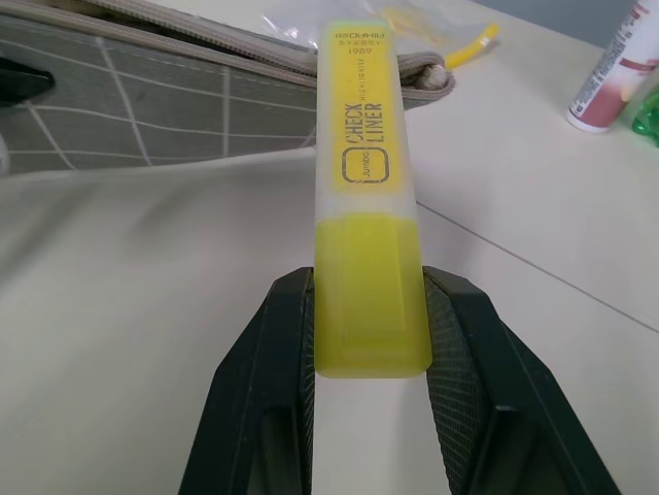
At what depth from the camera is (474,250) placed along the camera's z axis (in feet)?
0.82

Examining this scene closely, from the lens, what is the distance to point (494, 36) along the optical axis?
1.425 feet

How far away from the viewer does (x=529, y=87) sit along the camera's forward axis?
38.8cm

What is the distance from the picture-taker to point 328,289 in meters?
0.09

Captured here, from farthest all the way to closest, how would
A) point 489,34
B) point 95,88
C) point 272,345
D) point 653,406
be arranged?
point 489,34 > point 653,406 > point 95,88 > point 272,345

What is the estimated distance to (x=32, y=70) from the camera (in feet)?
0.44

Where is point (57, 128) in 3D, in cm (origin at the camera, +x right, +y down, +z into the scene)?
(-10.7, -4.8, 16.3)

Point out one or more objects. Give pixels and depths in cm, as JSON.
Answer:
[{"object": "highlighter", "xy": [365, 236], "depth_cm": 9.7}]

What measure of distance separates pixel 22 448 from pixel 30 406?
1.5 cm

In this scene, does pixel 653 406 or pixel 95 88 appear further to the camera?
pixel 653 406

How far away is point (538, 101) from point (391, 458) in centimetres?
35.0

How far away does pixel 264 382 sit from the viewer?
6.1 centimetres

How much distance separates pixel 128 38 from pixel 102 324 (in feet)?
0.39

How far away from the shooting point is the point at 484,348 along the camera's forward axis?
65 mm

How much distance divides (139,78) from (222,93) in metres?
0.03

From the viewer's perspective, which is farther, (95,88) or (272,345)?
(95,88)

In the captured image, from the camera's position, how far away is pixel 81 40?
0.412 feet

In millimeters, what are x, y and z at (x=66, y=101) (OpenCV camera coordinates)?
(-95, -54, 149)
